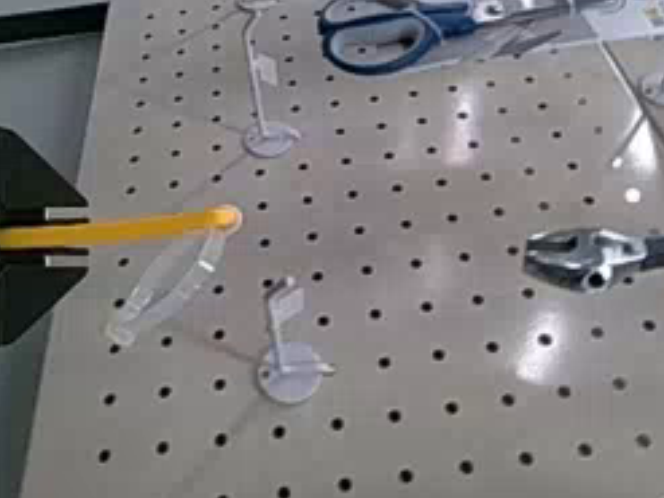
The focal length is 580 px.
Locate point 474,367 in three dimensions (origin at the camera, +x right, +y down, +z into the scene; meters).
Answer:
(0.074, 0.061, 0.303)

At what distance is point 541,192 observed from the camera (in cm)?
36.7

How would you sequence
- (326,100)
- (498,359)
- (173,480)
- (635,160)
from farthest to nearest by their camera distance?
1. (326,100)
2. (635,160)
3. (498,359)
4. (173,480)

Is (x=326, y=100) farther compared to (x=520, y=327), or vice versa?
(x=326, y=100)

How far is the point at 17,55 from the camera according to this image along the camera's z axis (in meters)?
0.531

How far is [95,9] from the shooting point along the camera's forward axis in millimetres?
527

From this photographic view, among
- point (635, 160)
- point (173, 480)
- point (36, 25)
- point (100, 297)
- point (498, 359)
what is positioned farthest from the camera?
point (36, 25)

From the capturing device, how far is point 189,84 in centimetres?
44.4

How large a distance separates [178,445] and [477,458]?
0.145 metres

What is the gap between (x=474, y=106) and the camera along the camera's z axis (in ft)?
1.359

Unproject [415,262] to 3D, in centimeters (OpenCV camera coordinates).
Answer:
(4.9, 0.8, 34.3)

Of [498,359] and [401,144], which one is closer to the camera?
[498,359]

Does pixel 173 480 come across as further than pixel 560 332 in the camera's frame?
No

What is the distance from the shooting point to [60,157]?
0.453 metres

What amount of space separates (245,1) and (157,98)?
0.133 meters

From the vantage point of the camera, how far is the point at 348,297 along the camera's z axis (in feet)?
1.084

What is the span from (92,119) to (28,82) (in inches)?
5.23

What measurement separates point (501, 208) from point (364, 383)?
14.2 centimetres

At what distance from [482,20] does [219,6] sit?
0.871ft

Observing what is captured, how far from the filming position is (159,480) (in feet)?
0.913

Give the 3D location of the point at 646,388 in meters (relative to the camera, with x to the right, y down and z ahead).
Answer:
(0.158, 0.070, 0.293)

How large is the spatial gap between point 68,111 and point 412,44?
0.306 m

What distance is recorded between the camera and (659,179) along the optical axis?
36.9 centimetres
